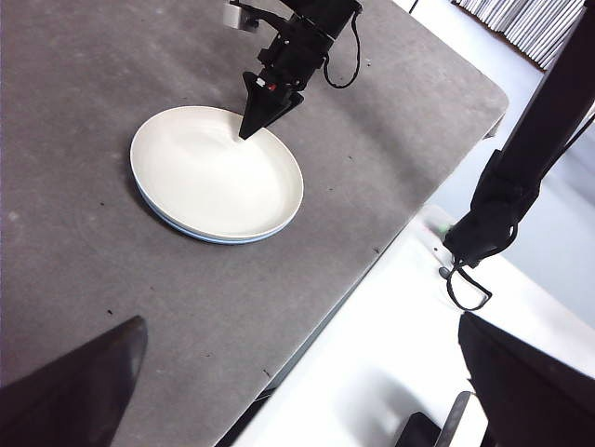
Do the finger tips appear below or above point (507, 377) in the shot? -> In the shot, the finger tips are above point (507, 377).
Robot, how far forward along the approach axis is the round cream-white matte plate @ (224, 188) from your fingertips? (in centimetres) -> Still 39.5 centimetres.
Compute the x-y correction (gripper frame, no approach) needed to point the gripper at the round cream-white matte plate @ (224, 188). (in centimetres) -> Move 9.9 centimetres to the left and 6.9 centimetres down.
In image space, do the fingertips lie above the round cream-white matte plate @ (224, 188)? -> No.
